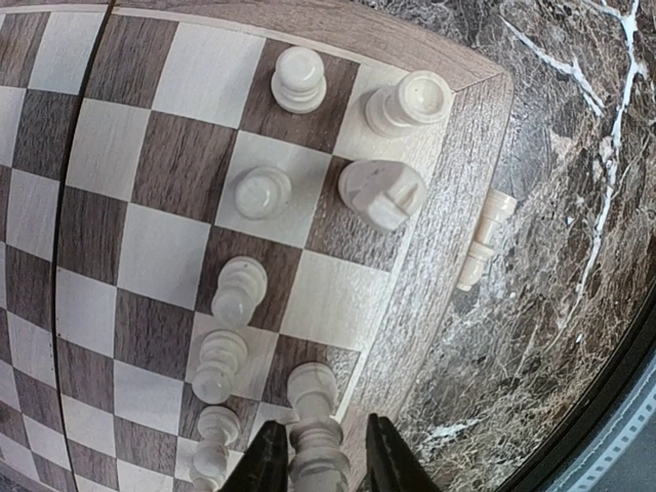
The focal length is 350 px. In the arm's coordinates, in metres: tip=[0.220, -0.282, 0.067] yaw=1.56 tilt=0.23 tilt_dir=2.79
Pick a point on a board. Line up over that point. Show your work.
Board: at (155, 205)
Going straight down, the gripper lands at: (327, 433)
Offset right in the picture ≈ -0.052 m
Offset up in the picture ≈ 0.064 m
Picture right, in the arm's axes = (cos(yaw), sin(yaw)) = (cos(1.56), sin(1.56)) = (0.011, 1.000)
Picture up, in the arm's axes = (-sin(yaw), cos(yaw)) = (-1.000, 0.011)
Move = offset right × picture right + offset up × picture up = -0.052 × (0.011, 1.000) + 0.064 × (-1.000, 0.011) = (-0.065, -0.051) m
New position = tip + move = (0.220, -0.282) + (-0.065, -0.051) = (0.155, -0.333) m
Distance to move = √((-0.065)² + (-0.051)²) = 0.083 m
Already lined up (within 0.02 m)? 0.083 ≥ 0.02, so no
